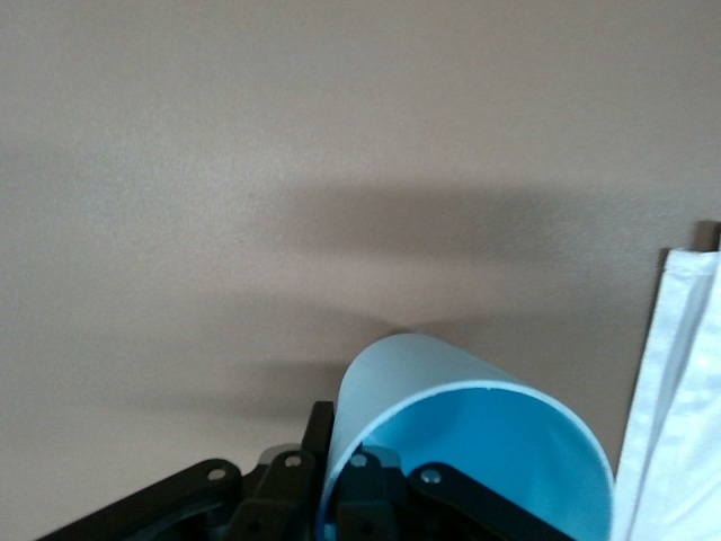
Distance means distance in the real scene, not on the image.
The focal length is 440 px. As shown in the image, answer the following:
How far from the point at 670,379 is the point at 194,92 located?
0.253 m

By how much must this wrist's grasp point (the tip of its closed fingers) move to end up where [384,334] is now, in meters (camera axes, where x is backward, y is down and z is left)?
(-0.038, -0.035, -0.020)

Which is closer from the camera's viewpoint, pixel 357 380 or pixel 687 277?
pixel 357 380

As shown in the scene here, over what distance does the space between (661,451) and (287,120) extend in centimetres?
23.4

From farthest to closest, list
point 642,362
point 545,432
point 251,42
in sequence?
point 642,362
point 251,42
point 545,432

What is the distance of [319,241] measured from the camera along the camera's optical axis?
19.6 cm

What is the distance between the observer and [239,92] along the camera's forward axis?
187mm

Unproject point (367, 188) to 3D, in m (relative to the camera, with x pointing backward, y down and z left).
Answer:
(-0.193, -0.038, -0.002)

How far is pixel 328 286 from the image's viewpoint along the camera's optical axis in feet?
0.651

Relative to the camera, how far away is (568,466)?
13.8 centimetres

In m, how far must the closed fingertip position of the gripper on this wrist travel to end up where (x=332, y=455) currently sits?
0.044

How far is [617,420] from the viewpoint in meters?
0.208

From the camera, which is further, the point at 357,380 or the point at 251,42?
the point at 251,42

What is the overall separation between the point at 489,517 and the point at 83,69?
223mm

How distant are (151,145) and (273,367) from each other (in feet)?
0.370

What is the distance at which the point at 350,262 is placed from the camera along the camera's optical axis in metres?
0.197

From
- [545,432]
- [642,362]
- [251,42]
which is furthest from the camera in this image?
[642,362]

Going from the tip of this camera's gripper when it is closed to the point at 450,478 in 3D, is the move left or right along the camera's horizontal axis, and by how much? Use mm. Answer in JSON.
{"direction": "right", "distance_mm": 32}

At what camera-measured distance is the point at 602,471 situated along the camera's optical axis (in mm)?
126

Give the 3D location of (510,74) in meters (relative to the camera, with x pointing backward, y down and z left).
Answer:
(-0.186, -0.086, -0.063)

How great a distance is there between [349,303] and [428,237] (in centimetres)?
4.7

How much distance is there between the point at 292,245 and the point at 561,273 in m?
0.123

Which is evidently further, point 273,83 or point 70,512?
point 70,512

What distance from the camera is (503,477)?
0.168 meters

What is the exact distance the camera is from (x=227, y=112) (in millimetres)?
188

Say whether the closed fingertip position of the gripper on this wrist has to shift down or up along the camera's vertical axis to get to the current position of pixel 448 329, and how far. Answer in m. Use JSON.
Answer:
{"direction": "up", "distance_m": 0.037}

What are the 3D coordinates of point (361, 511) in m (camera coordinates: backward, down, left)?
(-0.090, 0.049, 0.001)
